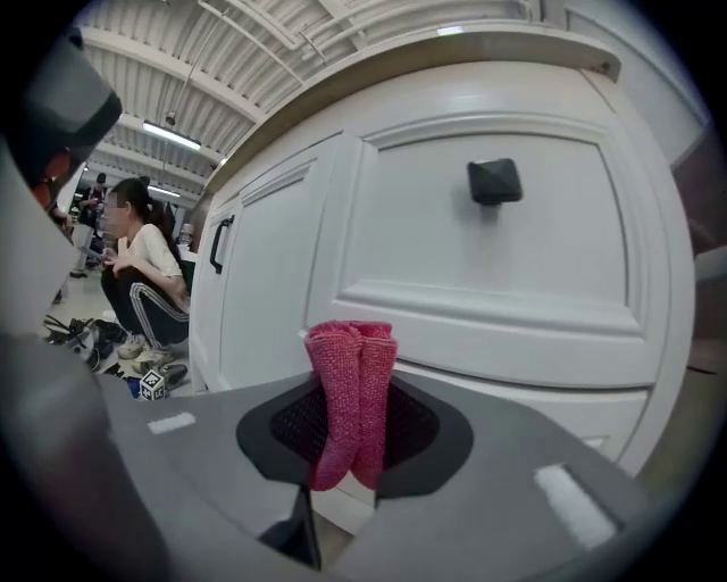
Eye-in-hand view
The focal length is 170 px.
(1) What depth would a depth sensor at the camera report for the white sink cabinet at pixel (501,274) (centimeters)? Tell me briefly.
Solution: About 9 centimeters from the camera.
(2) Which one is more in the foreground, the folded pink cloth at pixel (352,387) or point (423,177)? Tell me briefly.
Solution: The folded pink cloth at pixel (352,387) is in front.
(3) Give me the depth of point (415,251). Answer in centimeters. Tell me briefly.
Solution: Point (415,251) sits about 11 centimeters away.
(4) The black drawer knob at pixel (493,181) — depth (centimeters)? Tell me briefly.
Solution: Looks like 8 centimeters.
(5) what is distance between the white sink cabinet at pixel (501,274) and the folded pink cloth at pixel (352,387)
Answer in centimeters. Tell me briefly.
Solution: Looks like 10 centimeters.
